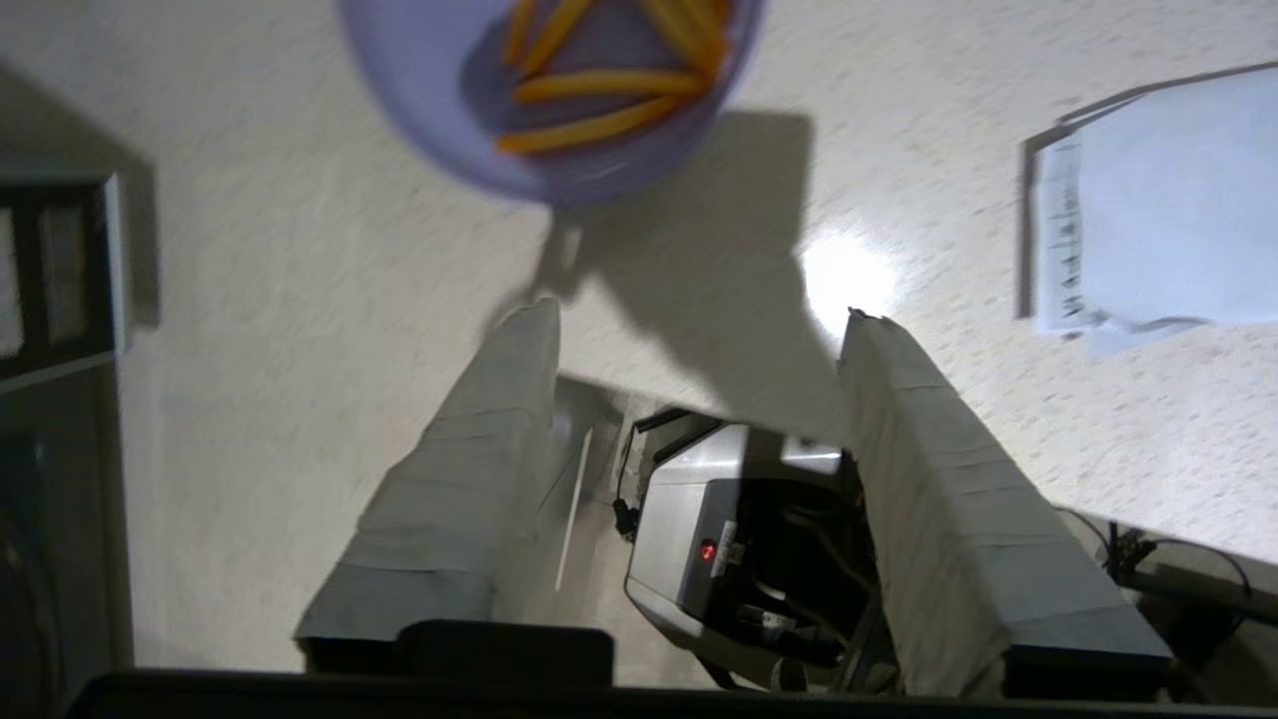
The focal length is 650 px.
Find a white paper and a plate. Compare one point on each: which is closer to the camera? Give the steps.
White paper: pixel (1158, 200), depth ≈ 27.6 cm
Plate: pixel (453, 114), depth ≈ 32.1 cm
Compare the depths: 27.6 < 32.1
Answer: white paper
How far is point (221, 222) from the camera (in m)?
0.35
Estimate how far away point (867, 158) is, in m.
0.30
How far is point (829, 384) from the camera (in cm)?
33.7
